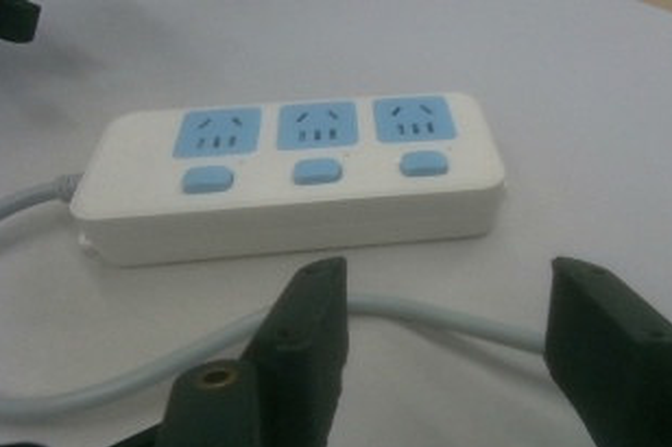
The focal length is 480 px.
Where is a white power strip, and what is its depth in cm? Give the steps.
Position in the image: (265, 179)
Endpoints: (78, 193), (500, 159)
Size in the image = sqrt((500 - 78)^2 + (193 - 159)^2) = 423 px
Actual size ≈ 16.2 cm
Depth = focal length * actual size / size in the image = 480 * 16.2 / 423 = 18.4 cm
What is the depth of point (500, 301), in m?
0.184
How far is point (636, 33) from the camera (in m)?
0.325
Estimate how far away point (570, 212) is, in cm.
21.5
